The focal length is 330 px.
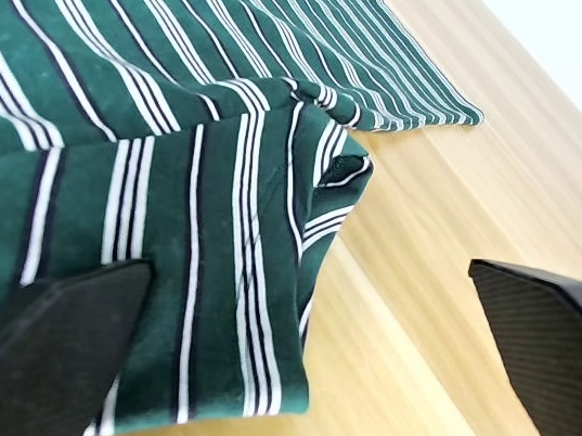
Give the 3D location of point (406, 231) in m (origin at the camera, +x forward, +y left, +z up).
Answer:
(0.188, -0.065, -0.008)

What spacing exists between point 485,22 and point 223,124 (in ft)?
1.848

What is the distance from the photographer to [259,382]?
0.320 feet

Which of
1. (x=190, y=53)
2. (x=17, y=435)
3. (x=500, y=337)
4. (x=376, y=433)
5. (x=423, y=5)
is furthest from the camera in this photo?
(x=423, y=5)

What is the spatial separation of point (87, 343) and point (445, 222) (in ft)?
0.674

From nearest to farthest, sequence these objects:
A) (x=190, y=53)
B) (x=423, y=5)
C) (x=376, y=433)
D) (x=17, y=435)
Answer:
1. (x=17, y=435)
2. (x=376, y=433)
3. (x=190, y=53)
4. (x=423, y=5)

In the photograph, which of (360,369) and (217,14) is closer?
(360,369)

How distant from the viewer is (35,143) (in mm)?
99

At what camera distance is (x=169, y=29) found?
6.42 inches

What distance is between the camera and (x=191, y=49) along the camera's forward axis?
0.164 m

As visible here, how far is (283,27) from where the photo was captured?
0.223m

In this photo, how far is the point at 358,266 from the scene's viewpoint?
15.5 cm

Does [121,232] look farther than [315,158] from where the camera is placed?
No

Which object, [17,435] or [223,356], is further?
[223,356]

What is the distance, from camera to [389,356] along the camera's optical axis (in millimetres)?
137

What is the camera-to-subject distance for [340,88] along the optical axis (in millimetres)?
223

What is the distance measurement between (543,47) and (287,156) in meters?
0.641

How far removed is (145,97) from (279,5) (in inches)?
6.38

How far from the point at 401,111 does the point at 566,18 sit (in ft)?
1.631

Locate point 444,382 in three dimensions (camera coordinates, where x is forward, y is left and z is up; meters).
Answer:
(0.145, -0.069, -0.074)

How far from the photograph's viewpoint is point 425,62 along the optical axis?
0.333 meters

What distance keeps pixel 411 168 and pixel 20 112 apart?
0.206 m

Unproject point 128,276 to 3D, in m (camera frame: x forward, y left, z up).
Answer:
(0.081, 0.041, -0.015)
